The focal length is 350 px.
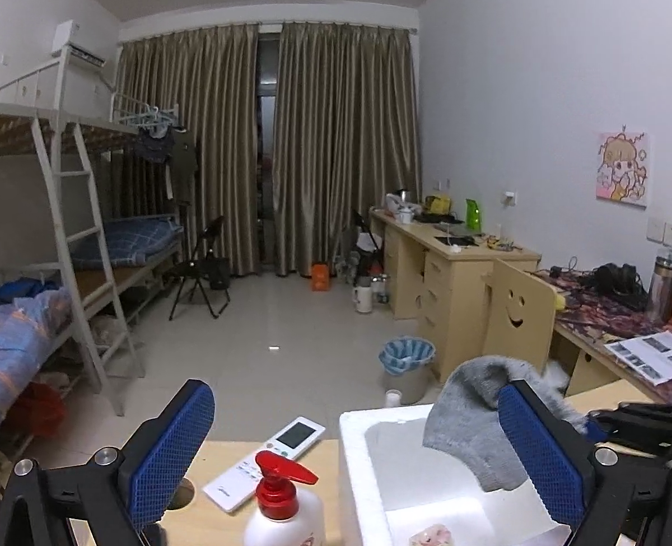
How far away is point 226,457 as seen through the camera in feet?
1.323

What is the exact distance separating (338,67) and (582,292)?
314.5 centimetres

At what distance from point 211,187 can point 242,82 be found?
113.1cm

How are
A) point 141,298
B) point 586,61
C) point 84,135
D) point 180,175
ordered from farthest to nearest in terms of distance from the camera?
point 180,175 → point 141,298 → point 84,135 → point 586,61

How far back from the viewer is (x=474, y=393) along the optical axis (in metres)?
0.188

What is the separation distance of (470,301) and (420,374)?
44.3cm

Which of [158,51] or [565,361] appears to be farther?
[158,51]

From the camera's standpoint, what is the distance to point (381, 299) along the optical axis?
286.5 cm

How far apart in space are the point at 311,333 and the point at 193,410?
233.2 centimetres

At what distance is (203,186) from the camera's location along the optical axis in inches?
128.81

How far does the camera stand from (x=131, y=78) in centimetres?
282.6

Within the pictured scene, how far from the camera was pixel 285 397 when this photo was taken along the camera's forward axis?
5.498 feet

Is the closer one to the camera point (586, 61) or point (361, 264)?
point (586, 61)

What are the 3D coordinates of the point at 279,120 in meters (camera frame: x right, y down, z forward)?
(-0.581, -1.526, 3.184)

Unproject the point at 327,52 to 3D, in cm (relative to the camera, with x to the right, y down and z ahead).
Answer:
(-11.9, -227.2, 304.2)

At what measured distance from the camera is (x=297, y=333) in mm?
2388

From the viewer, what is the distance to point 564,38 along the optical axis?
1156 mm

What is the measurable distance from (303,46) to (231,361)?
304.5cm

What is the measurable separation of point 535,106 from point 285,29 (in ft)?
8.773

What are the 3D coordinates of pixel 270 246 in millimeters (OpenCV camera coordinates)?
(-717, -293, 3711)

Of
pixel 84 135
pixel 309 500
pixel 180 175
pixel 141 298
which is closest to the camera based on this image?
pixel 309 500

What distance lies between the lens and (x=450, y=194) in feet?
9.103

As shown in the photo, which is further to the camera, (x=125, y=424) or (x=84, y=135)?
(x=84, y=135)
